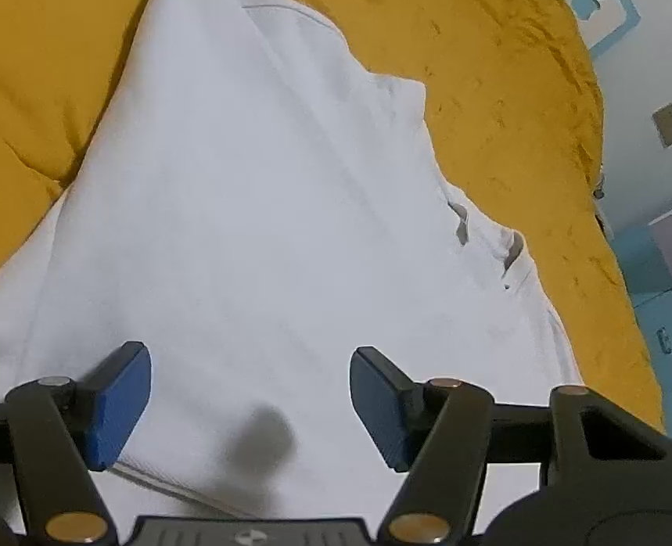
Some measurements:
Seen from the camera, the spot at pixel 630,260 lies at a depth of 2.2 m.
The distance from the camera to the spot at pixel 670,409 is 1.7 m.
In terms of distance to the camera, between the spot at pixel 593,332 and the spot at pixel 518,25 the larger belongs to the spot at pixel 518,25.
